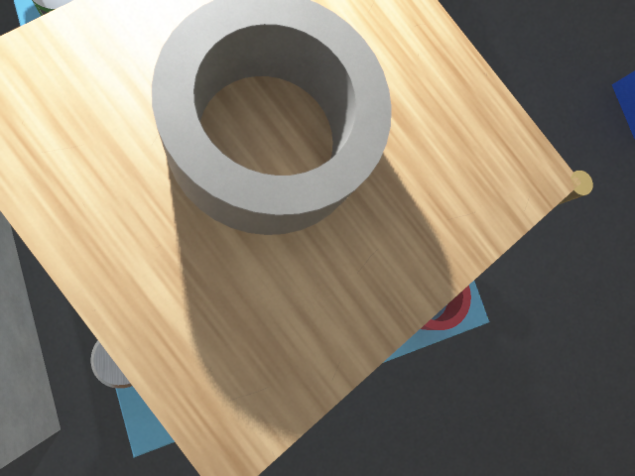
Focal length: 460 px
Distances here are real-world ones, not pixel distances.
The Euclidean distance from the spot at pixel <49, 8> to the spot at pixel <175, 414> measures 0.583m.
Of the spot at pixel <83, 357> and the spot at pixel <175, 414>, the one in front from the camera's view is the spot at pixel <175, 414>.
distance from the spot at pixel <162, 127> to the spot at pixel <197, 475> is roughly 1.369m
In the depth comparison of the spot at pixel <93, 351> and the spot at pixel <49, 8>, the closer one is the spot at pixel <93, 351>.
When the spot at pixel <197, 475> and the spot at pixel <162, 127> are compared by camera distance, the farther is the spot at pixel <197, 475>.
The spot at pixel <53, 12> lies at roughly 0.248m from the camera.
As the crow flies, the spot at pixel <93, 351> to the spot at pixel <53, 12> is 0.364m.
